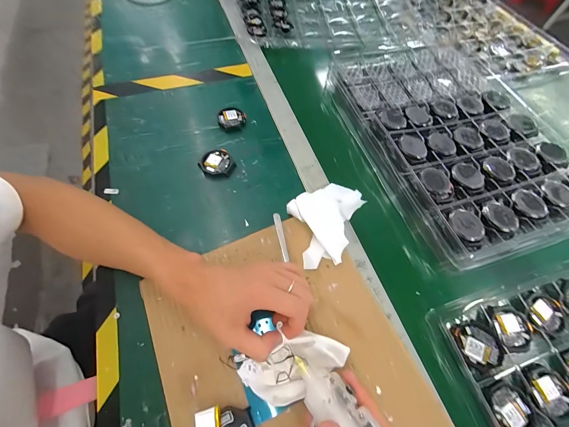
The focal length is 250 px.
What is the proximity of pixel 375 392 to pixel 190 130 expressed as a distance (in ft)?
1.515

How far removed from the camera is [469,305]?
32.3cm

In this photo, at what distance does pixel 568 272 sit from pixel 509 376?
0.176 m

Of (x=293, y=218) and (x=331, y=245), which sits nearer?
(x=331, y=245)

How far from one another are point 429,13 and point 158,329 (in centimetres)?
93.5

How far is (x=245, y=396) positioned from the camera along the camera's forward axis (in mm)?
260

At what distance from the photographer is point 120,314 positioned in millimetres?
301

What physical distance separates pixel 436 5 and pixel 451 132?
0.535 m

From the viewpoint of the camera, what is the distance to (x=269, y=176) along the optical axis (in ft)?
1.350

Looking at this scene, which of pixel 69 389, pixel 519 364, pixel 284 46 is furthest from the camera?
pixel 284 46

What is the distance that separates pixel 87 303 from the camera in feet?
1.556

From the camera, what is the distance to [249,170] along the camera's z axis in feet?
1.350

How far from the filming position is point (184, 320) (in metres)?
0.290

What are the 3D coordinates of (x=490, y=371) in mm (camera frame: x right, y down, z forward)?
(230, 176, 284)

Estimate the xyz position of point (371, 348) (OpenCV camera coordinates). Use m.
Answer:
(0.098, 0.152, 0.287)

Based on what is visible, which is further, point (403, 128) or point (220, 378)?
point (403, 128)

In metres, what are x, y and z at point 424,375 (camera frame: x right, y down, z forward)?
(0.155, 0.179, 0.283)

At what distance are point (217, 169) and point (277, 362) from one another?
27.9 centimetres

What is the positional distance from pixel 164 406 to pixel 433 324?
319mm

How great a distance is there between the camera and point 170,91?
0.493 m

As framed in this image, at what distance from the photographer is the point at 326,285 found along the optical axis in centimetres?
31.6

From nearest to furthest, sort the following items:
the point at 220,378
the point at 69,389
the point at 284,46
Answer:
the point at 220,378 → the point at 69,389 → the point at 284,46
